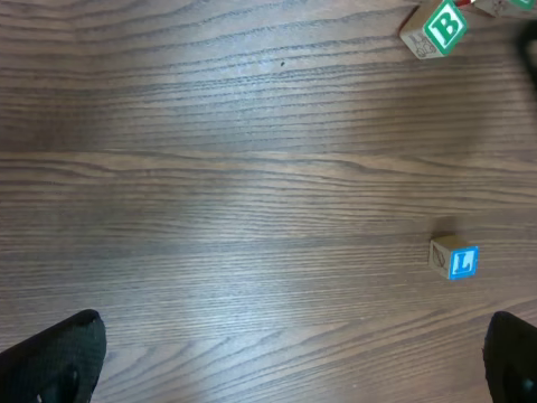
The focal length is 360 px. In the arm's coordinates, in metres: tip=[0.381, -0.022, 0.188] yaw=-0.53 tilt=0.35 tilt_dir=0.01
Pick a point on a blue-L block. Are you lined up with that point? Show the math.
Blue-L block: at (464, 256)
Where the gripper would land: (211, 178)
Error right in the image ≈ 0.222 m
Error up in the image ≈ -0.080 m
Image right, in the arm's axes = (cos(yaw), sin(yaw)) = (cos(-0.53), sin(-0.53)) = (0.863, -0.506)
Image up, in the arm's axes = (-sin(yaw), cos(yaw)) = (0.506, 0.863)
Move = error right * image right + error up * image up = 0.222 * (0.863, -0.506) + (-0.080) * (0.506, 0.863) = (0.151, -0.181) m
Goal = tip + move = (0.381, -0.022) + (0.151, -0.181) = (0.532, -0.203) m
Length of the move = sqrt(0.151^2 + (-0.181)^2) = 0.236 m
Lined up (within 0.02 m)? 0.236 >= 0.02, so no
